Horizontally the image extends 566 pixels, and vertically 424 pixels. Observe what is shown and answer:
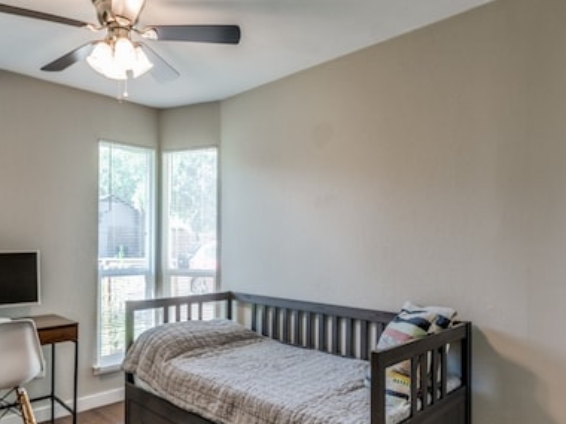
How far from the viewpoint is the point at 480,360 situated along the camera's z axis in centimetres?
240

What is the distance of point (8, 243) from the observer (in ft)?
10.0

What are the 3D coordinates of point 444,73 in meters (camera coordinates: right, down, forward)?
(0.88, -0.76, 2.66)

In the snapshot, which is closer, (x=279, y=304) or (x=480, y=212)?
(x=480, y=212)

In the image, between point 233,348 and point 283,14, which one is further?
point 233,348

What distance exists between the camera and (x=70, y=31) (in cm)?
254

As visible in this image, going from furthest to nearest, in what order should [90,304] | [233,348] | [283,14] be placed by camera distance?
[90,304] → [233,348] → [283,14]

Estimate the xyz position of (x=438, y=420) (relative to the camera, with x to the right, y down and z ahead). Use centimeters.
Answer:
(71, 98, 214)

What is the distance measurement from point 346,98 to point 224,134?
1231 mm

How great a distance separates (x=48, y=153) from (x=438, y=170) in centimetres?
277

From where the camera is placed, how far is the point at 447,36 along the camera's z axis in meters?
2.64

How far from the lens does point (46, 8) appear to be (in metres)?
2.26

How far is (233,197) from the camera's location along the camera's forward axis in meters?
3.79

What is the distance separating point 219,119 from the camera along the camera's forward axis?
13.0 feet

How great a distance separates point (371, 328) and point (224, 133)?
2052 millimetres

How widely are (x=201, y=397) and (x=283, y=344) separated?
3.18ft

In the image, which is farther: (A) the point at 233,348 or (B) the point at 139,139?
(B) the point at 139,139

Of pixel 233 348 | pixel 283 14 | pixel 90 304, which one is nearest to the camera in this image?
pixel 283 14

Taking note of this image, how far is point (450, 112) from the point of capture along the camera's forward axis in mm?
2630

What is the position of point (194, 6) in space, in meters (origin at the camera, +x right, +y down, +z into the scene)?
(-0.47, -1.05, 2.33)

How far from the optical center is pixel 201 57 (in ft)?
9.80

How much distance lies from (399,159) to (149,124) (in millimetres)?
2324

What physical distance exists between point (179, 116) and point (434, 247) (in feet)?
8.33
